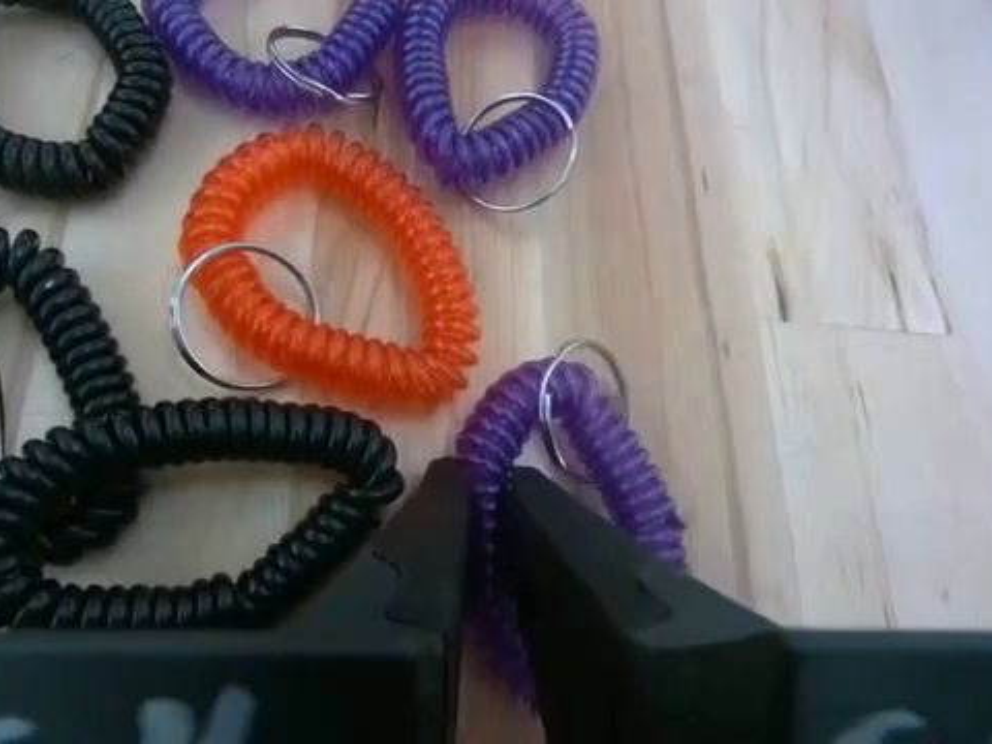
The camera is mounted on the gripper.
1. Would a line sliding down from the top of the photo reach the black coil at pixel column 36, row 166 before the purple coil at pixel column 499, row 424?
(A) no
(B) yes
B
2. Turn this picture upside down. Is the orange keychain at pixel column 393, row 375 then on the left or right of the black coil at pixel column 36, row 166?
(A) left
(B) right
A
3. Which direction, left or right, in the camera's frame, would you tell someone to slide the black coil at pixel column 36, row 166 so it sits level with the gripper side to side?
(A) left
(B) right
B
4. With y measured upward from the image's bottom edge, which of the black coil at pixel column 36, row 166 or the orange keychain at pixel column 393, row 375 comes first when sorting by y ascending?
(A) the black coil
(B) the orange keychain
B
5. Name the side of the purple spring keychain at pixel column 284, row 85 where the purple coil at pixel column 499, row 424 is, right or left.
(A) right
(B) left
A
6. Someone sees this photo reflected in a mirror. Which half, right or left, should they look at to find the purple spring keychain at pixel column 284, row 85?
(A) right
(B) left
A
